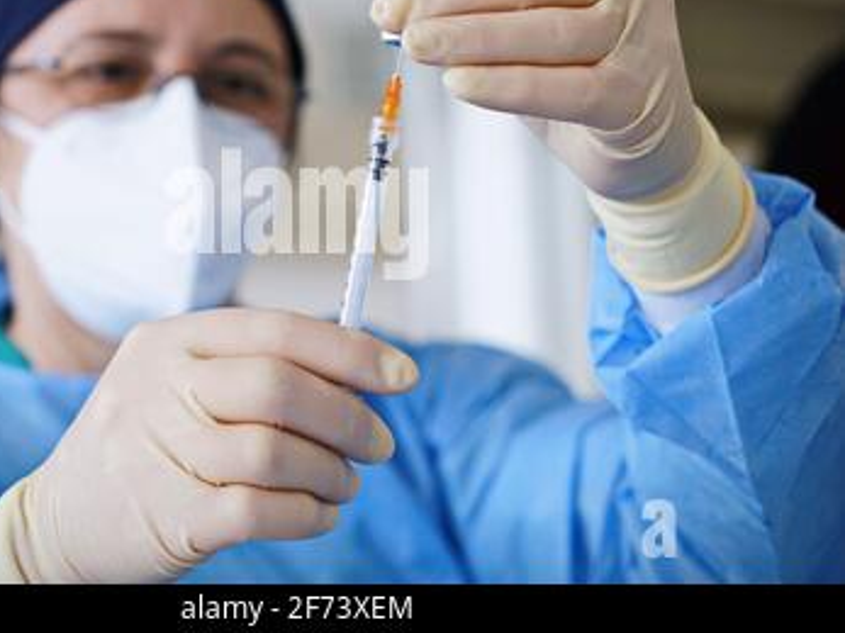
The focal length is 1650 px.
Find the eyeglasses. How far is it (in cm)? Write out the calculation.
Pixel: (140, 76)
Edges: (6, 66), (295, 91)
Size in pixels = √((295 − 6)² + (91 − 66)²) = 290 px
Physical size ≈ 13.1 cm
Distance = focal length × physical size / size in pixels = 1650 × 13.1 / 290 = 74.5 cm
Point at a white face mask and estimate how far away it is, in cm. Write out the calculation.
Pixel: (135, 205)
Edges: (40, 271), (256, 122)
Size in pixels = √((256 − 40)² + (271 − 122)²) = 262 px
Physical size ≈ 11.4 cm
Distance = focal length × physical size / size in pixels = 1650 × 11.4 / 262 = 71.8 cm
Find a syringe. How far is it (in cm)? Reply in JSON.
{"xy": [376, 174], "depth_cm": 57.1}
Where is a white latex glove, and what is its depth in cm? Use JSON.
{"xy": [193, 451], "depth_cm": 55.6}
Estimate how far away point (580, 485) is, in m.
0.731
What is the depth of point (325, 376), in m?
0.555
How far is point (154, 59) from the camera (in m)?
0.735
